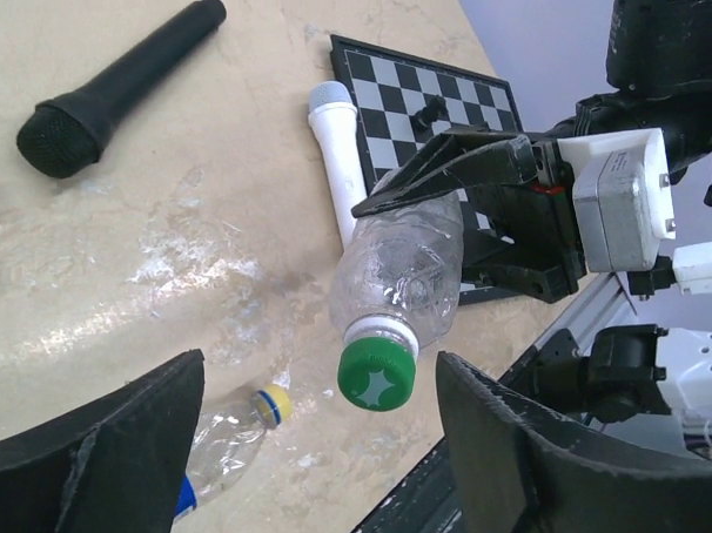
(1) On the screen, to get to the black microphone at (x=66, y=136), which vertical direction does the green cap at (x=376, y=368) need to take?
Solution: Up
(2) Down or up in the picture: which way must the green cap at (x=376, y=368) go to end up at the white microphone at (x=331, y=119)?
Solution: Up
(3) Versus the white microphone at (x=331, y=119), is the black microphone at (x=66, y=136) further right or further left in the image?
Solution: Left
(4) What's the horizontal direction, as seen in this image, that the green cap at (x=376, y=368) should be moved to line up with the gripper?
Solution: Left
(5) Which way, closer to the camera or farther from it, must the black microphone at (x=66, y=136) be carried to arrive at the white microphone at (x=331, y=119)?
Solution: Farther
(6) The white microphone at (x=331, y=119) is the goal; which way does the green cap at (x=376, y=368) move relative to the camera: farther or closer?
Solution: Farther
